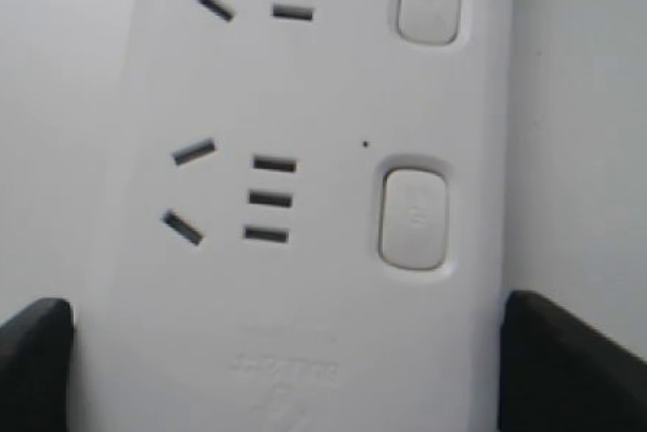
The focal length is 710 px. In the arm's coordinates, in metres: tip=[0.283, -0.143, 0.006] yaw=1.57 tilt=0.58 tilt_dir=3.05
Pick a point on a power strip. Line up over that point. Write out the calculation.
Power strip: pixel (311, 321)
Going straight down, the gripper lands at: (289, 375)
Offset right in the picture ≈ 0.003 m
Offset up in the picture ≈ 0.008 m
Picture right, in the arm's axes = (cos(yaw), sin(yaw)) = (cos(1.57), sin(1.57)) = (0.001, 1.000)
Picture up, in the arm's axes = (-sin(yaw), cos(yaw)) = (-1.000, 0.001)
Move = offset right × picture right + offset up × picture up = 0.003 × (0.001, 1.000) + 0.008 × (-1.000, 0.001) = (-0.008, 0.003) m
Target = tip + move = (0.283, -0.143) + (-0.008, 0.003) = (0.275, -0.140) m
Distance to move = √((-0.008)² + 0.003²) = 0.009 m
Lined up already (within 0.02 m)? 0.009 < 0.02, so yes
